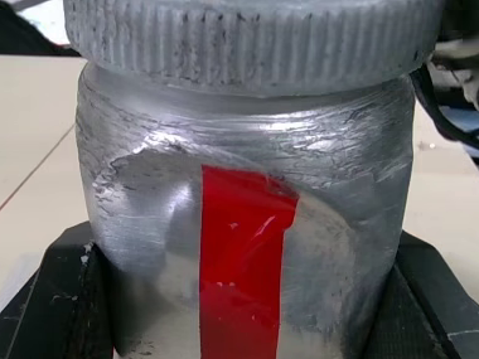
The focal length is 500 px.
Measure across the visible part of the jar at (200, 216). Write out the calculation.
Real size: about 4.5 cm
Edges: (90, 216), (402, 216)
Size in the image = 402 - 90 = 312 px
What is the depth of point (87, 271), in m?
0.074
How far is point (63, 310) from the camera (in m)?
0.067
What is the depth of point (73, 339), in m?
0.064
